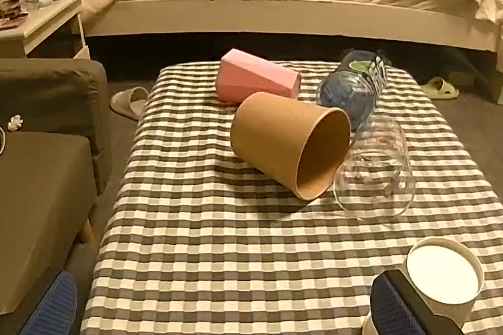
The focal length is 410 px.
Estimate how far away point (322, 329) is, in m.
0.278
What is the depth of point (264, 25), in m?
1.485
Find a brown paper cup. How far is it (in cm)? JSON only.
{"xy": [298, 143], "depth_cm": 34.3}
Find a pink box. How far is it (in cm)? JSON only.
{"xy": [243, 73], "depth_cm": 49.9}
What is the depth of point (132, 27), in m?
1.520
